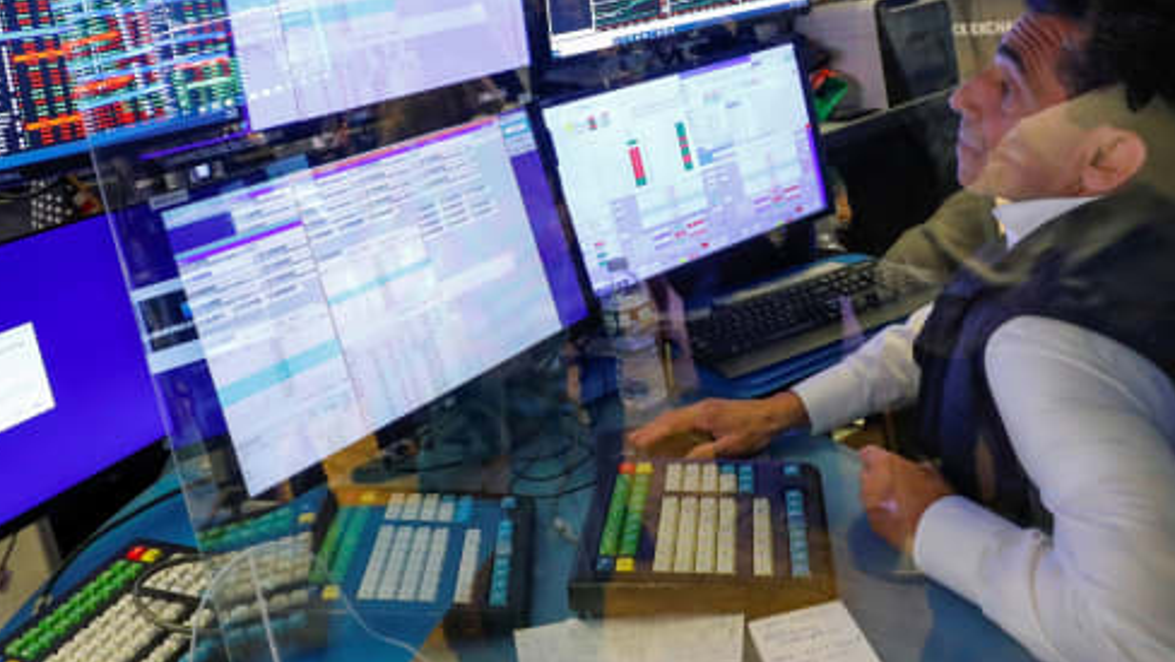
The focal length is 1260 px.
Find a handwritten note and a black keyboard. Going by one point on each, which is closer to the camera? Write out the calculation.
Handwritten note: at (629, 646), depth: about 101.4 cm
Black keyboard: at (802, 314), depth: about 150.0 cm
Compare the depths: 101.4 < 150.0
Closer: handwritten note
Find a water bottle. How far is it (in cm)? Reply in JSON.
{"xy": [634, 345], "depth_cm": 154.2}
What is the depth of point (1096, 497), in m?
0.863
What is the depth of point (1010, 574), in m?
0.967
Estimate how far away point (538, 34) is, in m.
1.613
